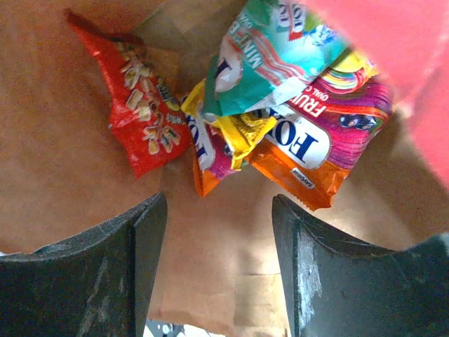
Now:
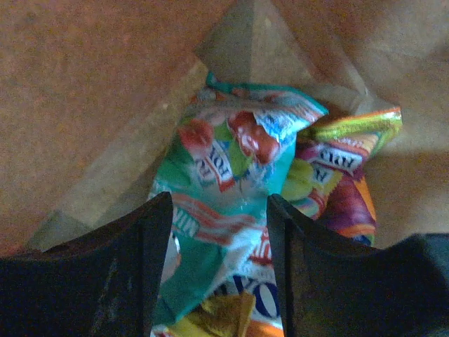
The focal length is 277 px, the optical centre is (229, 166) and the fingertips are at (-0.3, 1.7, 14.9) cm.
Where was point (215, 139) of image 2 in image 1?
out of view
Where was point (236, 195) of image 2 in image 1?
[298, 47]
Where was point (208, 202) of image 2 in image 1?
[274, 45]
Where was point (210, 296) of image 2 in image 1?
[249, 112]
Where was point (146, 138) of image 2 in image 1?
out of view
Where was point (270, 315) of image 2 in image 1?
[281, 143]
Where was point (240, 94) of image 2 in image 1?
out of view
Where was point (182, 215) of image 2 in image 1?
[252, 49]
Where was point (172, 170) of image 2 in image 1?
[258, 7]
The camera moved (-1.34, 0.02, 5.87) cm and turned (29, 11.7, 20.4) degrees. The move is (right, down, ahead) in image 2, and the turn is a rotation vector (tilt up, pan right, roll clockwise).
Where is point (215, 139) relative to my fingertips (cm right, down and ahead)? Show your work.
Match in image 1: out of view, so can't triangulate
Depth ≈ 18.9 cm
Right of the camera = (x - centre x) × depth / focal length = (215 - 229) × 18.9 / 277 = -1.0 cm
Down from the camera = (y - centre y) × depth / focal length = (139 - 166) × 18.9 / 277 = -1.8 cm
Offset = (right, down, depth) - fingertips = (-1.0, -1.8, 18.9) - (-0.3, 1.7, 14.9) = (-0.7, -3.5, 4.0) cm
Between the fingers? no
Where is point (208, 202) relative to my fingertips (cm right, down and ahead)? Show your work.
Match in image 1: (274, 45)
Lens distortion: small
With the camera's turn undone = (274, 45) rotated by (-29, -11.7, -20.4) degrees = (198, 192)
Disparity in x = 198 - 208 = -10 px
Pixels from centre = 198 - 229 = -31 px
Depth = (focal length × move right - pixels from centre × move ahead) / disparity = (277 × (-1.34) - (-31) × 5.87) / (-10) = (-371.18 - (-181.97)) / (-10) = -189.21 / (-10) = 18.9 cm
Right of the camera = (x - centre x) × depth / focal length = (208 - 229) × 18.9 / 277 = -1.4 cm
Down from the camera = (y - centre y) × depth / focal length = (202 - 166) × 18.9 / 277 = 2.5 cm
Offset = (right, down, depth) - fingertips = (-1.4, 2.5, 18.9) - (-0.3, 1.7, 14.9) = (-1.1, 0.8, 4.0) cm
Between the fingers? no
